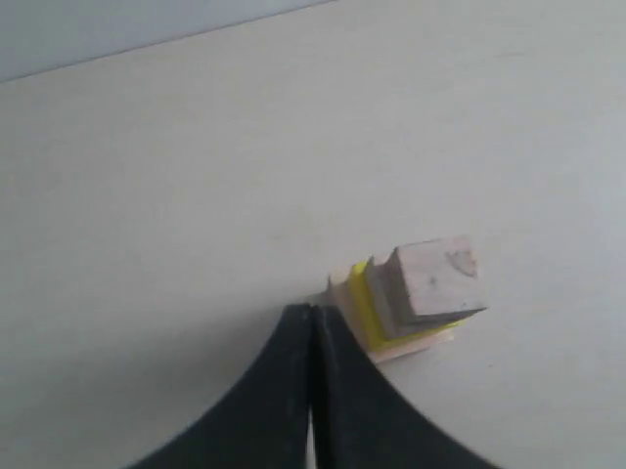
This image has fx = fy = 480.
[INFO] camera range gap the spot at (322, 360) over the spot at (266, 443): 2.8 cm
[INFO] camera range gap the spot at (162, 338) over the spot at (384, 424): 39.3 cm
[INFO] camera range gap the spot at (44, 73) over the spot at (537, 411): 11.6 cm
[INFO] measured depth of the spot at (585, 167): 52.7 cm
